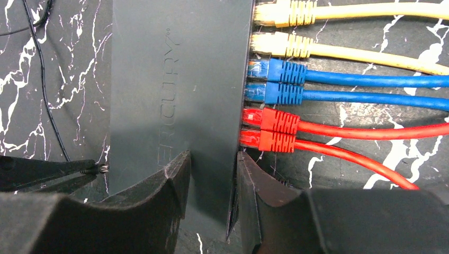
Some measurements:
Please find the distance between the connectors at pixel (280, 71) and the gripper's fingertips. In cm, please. 7
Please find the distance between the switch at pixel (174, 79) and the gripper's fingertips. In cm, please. 6
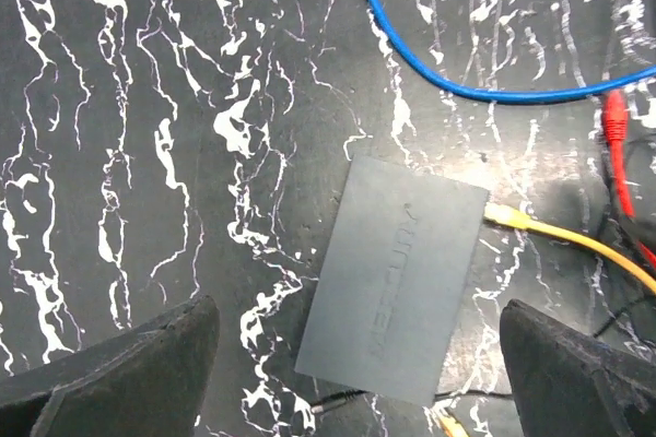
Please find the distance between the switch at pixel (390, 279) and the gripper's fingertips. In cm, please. 18
